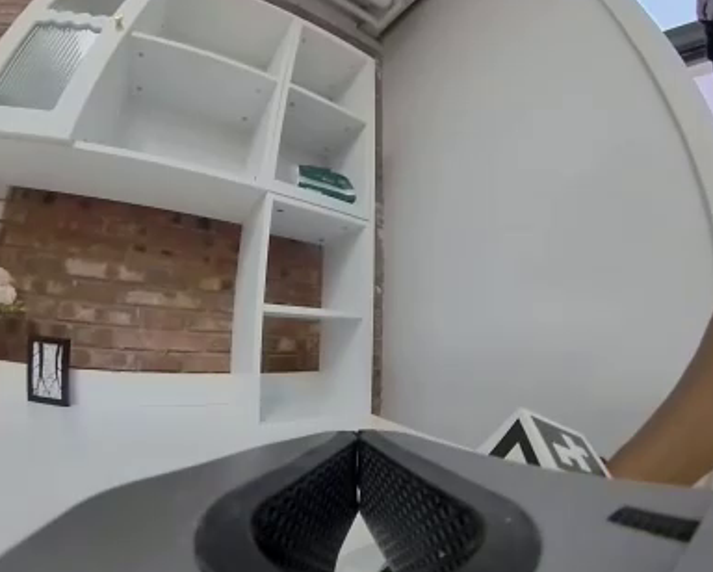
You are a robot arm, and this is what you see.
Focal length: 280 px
Query: Estimate depth: the white shelves at x=227, y=108. No need to be exact.
Result: 28 inches.
Query: How far are the spot at pixel x=461, y=418 and the white shelves at x=227, y=108 from each other? No need to be exact.
Result: 47 inches.
Query: Would you say the spot at pixel x=461, y=418 or the spot at pixel x=312, y=513 is farther from the camera?
Result: The spot at pixel x=461, y=418.
Query: Camera-to-spot at pixel x=604, y=398 range? No need to be exact.
Result: 20 inches.
Query: Could you estimate how far the spot at pixel x=110, y=203 is from the camera? No need to be exact.
Result: 25 inches.
